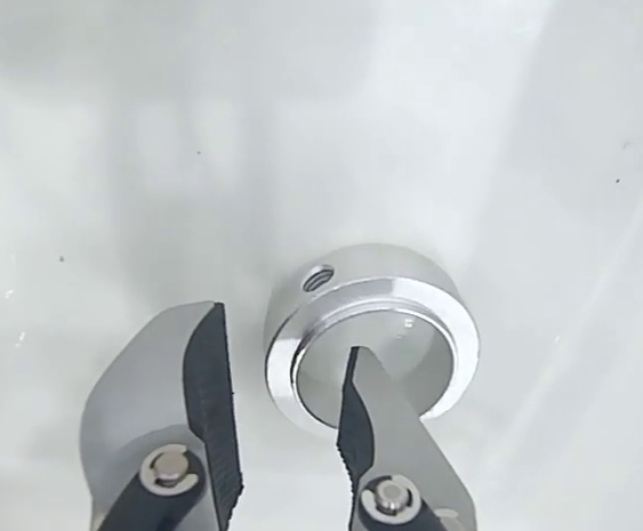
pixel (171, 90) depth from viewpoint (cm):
10.6
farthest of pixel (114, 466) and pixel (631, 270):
pixel (631, 270)
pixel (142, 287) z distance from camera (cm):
12.4
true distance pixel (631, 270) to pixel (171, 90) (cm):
11.2
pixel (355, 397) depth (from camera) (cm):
11.3
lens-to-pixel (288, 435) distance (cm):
15.0
